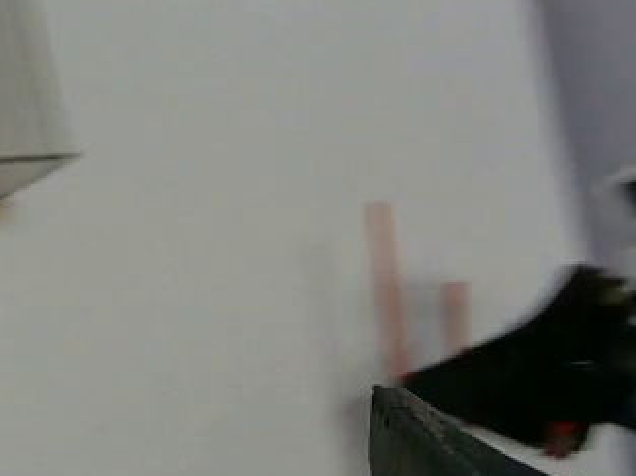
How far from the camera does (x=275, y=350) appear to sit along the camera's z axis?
485 mm

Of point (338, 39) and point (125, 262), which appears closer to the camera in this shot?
point (125, 262)

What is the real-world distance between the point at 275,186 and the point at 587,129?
0.44 meters

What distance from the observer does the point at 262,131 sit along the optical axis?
1.717 ft

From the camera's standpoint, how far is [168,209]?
448 mm

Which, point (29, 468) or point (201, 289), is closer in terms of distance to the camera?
point (29, 468)

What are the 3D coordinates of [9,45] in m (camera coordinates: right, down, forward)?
(-0.154, -0.097, 0.393)

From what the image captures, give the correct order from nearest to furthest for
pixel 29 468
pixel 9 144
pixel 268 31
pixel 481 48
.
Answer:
pixel 29 468
pixel 9 144
pixel 268 31
pixel 481 48

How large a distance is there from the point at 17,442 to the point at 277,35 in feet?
1.08

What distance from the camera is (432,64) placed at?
2.322 feet

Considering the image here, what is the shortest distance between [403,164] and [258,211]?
0.17m

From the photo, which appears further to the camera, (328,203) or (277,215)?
(328,203)

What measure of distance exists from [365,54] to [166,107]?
0.714 ft

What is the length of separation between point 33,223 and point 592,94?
0.63m

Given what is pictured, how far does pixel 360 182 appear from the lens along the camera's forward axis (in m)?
0.59

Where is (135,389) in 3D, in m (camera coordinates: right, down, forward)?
(-0.093, 0.078, 0.402)

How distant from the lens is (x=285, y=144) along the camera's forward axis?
539mm

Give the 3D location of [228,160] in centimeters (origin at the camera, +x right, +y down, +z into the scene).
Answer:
(-5.6, -4.7, 49.3)

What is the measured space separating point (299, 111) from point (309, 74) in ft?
0.11

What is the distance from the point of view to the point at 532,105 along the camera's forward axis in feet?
2.75

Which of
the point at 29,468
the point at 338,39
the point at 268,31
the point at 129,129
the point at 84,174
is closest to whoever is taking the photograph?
the point at 29,468

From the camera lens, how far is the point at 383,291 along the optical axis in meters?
0.58

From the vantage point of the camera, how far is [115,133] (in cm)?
43.2
